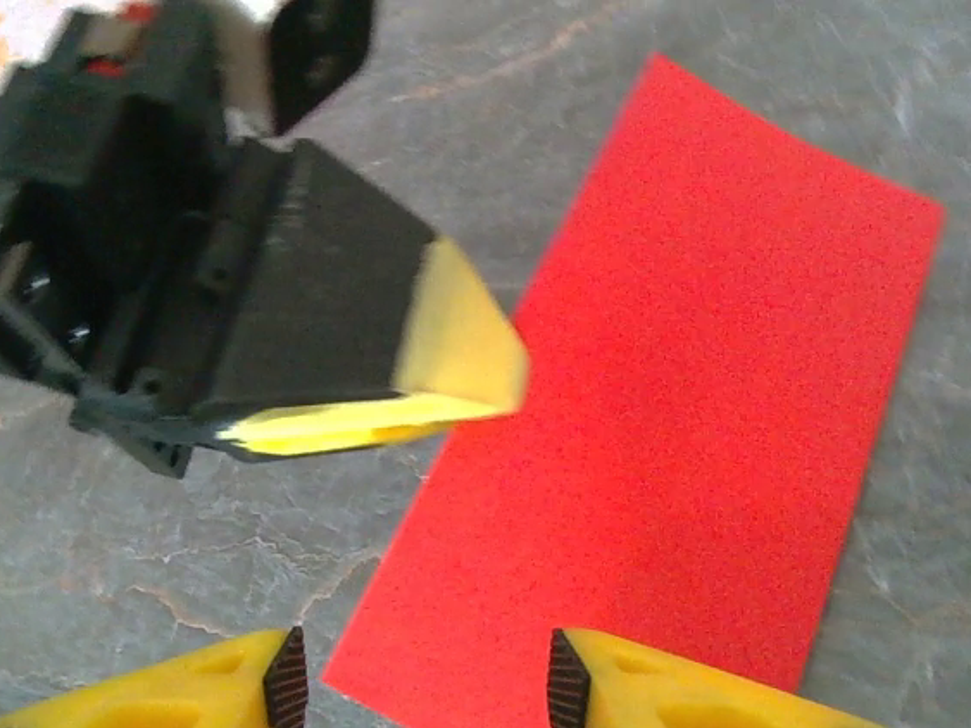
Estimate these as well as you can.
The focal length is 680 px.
the red paper at pixel <716, 314> forward separation from fingertips along the gripper's axis: 0.102 meters.
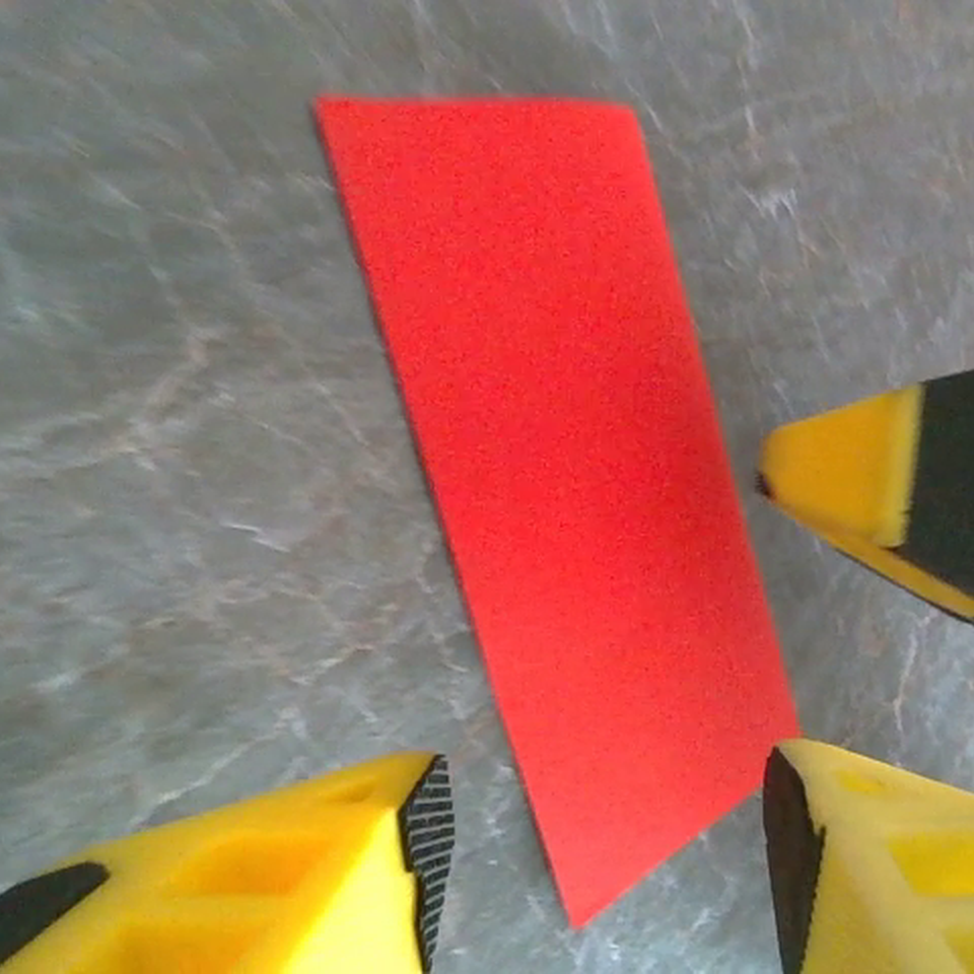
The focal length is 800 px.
the red paper at pixel <508, 222> forward separation from fingertips along the gripper's axis: 0.137 meters.
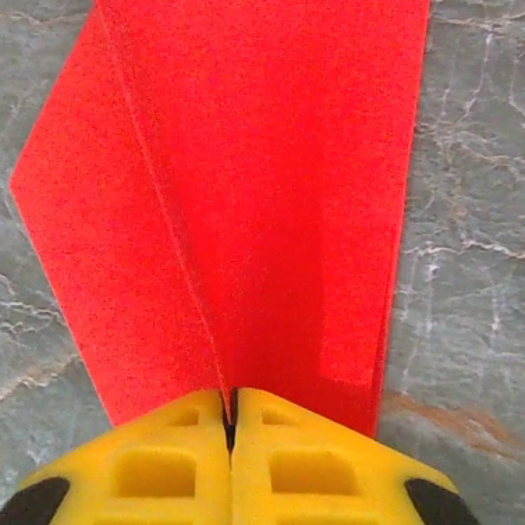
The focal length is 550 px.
the red paper at pixel <227, 224> forward separation from fingertips along the gripper's axis: 0.034 meters.
